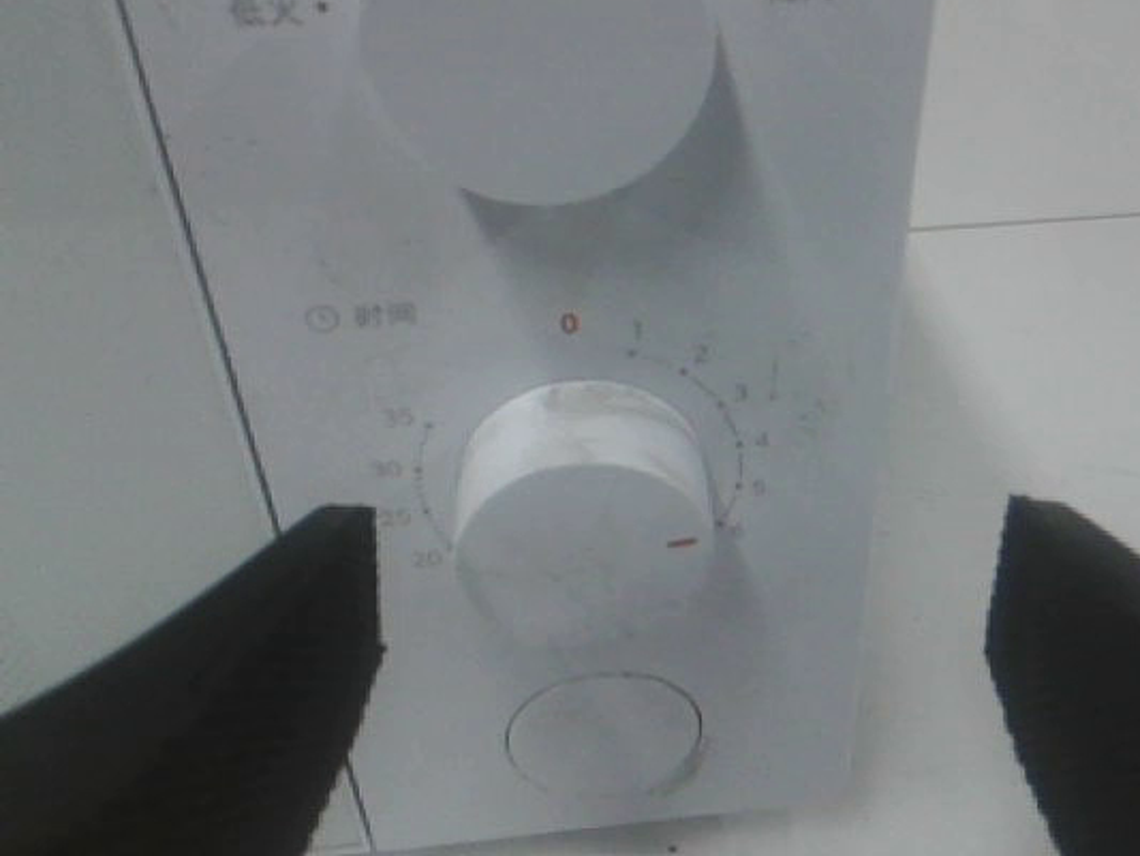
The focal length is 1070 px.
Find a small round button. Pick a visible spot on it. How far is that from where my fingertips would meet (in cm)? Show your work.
Where the fingertips would meet: at (687, 579), depth ≈ 12.0 cm
Small round button: at (602, 737), depth ≈ 19.6 cm
Forward = object depth - fingertip depth = 19.6 - 12.0 = 7.6 cm
Right of the fingertips ≈ -1.5 cm
Down from the fingertips ≈ 4.8 cm
Straight-line distance = sqrt(forward^2 + right^2 + down^2) = sqrt(7.6^2 + (-1.5)^2 + 4.8^2) = 9.1 cm
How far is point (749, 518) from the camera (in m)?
0.17
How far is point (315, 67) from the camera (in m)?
0.12
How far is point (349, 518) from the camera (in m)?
0.11
